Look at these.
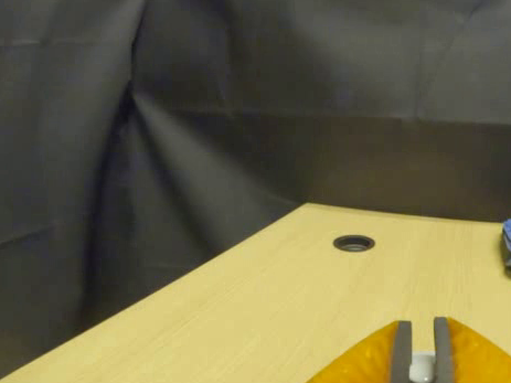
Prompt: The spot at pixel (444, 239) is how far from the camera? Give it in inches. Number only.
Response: 17.7

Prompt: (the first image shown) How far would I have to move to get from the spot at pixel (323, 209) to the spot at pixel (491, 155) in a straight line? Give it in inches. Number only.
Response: 12.5

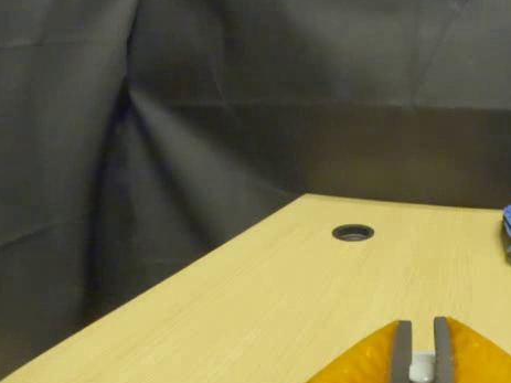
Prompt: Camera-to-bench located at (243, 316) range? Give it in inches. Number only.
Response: 12.1

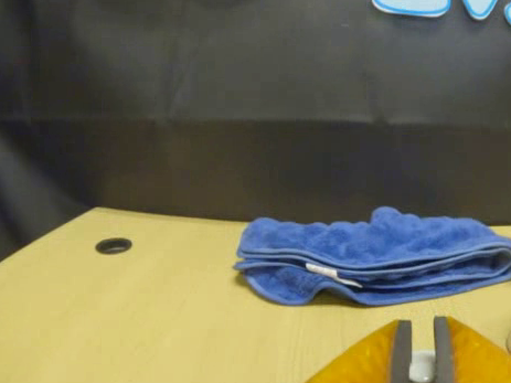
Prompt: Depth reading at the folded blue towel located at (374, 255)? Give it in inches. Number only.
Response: 15.5

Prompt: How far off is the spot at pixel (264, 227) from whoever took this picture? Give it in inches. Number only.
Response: 17.2

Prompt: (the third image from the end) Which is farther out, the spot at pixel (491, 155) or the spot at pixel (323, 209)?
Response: spot at pixel (323, 209)

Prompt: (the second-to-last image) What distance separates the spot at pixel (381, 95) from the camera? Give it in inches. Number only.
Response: 19.7

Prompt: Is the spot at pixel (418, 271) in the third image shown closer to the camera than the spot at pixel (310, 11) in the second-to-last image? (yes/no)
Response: Yes

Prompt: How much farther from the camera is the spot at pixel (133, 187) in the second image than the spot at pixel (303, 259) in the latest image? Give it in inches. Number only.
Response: 14.9

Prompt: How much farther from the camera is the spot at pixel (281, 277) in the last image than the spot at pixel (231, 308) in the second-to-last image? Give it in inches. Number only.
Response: 2.6

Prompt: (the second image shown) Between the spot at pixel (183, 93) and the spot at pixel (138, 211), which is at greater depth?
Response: spot at pixel (138, 211)

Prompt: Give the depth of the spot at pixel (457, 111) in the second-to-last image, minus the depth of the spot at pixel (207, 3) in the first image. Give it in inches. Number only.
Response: -6.2

